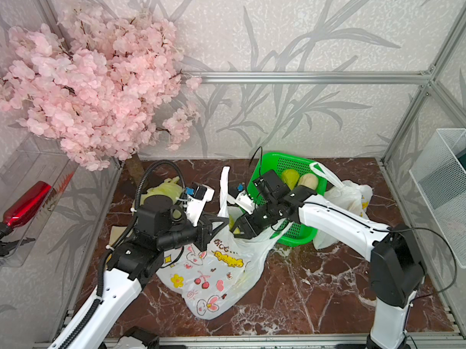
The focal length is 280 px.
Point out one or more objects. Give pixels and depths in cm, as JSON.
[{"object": "white wire mesh basket", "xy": [459, 177], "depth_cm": 70.3}, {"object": "pink cherry blossom tree", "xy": [99, 85], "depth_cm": 64.6}, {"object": "red black hair brush", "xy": [41, 195], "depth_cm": 66.5}]
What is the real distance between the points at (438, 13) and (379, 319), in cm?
87.1
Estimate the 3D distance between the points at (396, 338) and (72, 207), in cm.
100.3
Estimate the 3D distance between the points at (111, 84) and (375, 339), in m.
0.899
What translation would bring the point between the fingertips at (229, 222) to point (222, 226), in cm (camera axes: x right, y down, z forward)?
-1.7, 1.0, -1.3
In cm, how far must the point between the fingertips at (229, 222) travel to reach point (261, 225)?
9.9
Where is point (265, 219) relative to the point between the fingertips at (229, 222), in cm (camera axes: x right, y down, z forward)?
9.3, -0.1, 3.6
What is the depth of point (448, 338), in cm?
81.0
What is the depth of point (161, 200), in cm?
57.2
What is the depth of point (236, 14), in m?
0.838
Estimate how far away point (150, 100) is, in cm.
78.6
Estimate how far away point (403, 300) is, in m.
0.491
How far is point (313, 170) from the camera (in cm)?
91.2
